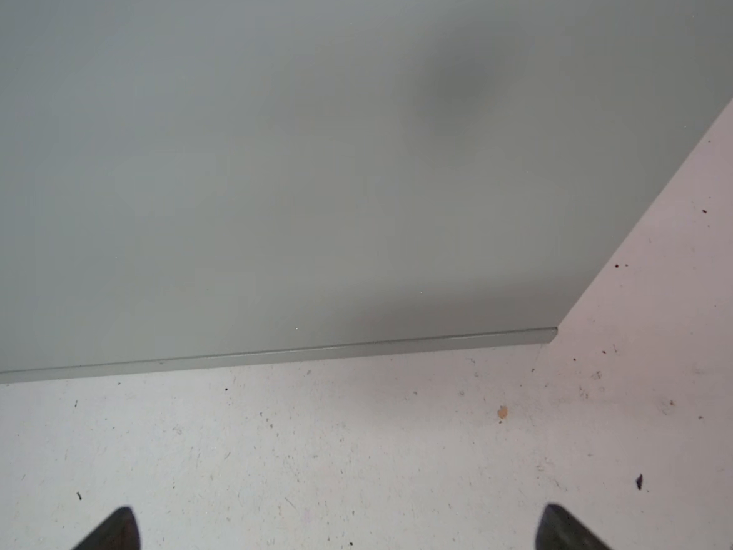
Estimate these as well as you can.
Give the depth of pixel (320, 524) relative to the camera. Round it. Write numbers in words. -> twenty-six centimetres
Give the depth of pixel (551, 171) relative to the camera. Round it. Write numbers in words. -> fifteen centimetres
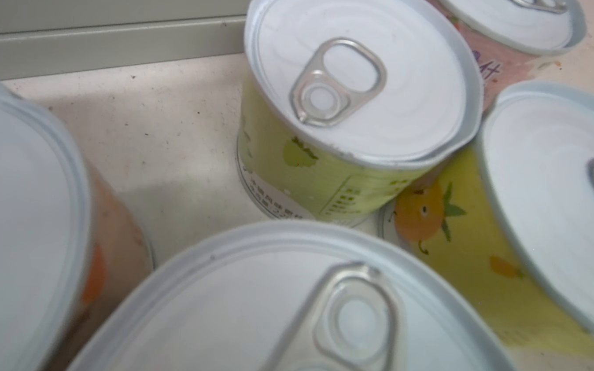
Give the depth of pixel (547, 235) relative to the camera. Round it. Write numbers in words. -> eight centimetres
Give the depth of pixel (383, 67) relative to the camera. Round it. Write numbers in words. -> nine centimetres
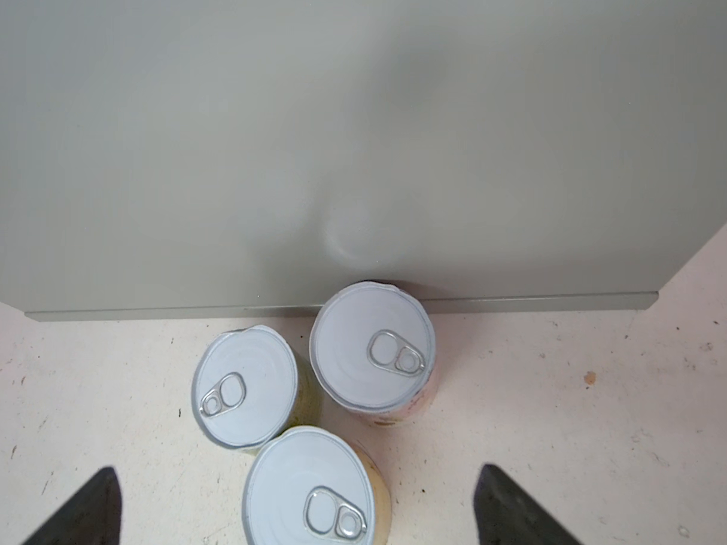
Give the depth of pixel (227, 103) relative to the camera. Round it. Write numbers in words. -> fourteen centimetres
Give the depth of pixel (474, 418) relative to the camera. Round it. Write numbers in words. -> twenty-eight centimetres
